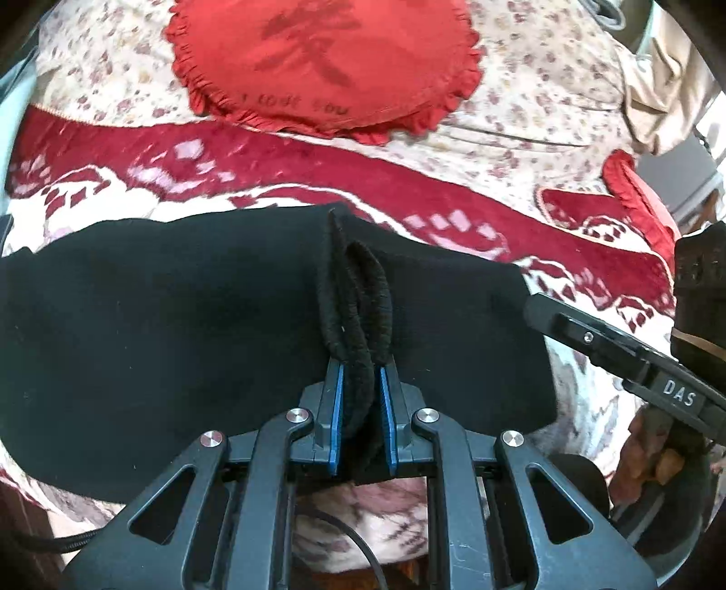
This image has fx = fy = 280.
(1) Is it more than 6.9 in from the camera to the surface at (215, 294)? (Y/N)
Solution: N
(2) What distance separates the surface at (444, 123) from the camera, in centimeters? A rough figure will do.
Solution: It's roughly 38 cm from the lens.
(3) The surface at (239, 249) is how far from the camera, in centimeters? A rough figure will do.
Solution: Depth: 12 cm.
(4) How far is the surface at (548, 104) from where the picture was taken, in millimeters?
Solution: The surface at (548, 104) sits about 384 mm away.
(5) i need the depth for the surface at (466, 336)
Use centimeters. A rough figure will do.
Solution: Estimated at 15 cm.
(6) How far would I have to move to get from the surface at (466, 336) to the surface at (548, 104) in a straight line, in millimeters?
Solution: It comes to 601 mm.
